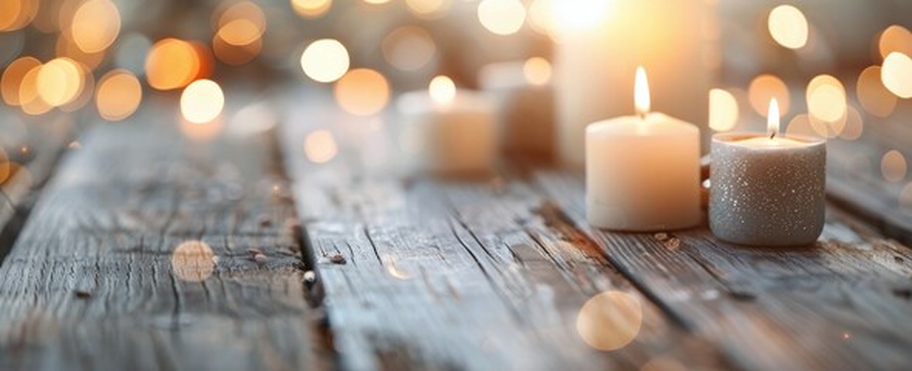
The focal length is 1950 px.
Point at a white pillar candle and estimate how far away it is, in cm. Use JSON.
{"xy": [642, 170], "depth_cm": 91.4}
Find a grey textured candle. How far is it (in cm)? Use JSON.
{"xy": [767, 189], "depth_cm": 85.9}
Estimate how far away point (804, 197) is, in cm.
85.7
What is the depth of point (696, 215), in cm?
91.7
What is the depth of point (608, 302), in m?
0.784
